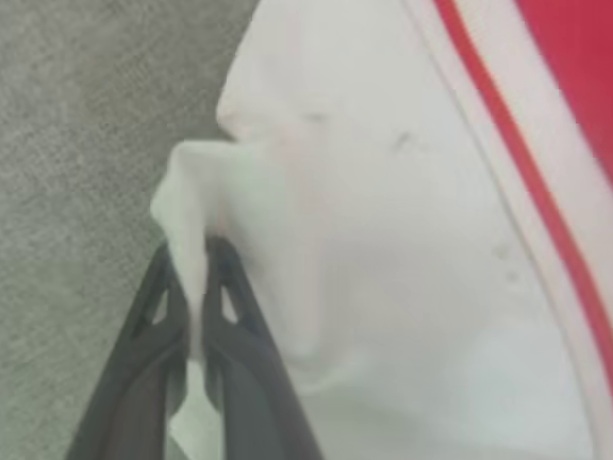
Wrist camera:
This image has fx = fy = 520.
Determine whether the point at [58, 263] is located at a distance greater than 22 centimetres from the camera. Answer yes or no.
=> No.
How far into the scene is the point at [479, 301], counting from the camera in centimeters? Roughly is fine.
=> Close to 13 centimetres.
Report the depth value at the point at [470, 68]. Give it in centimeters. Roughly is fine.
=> About 12 centimetres.
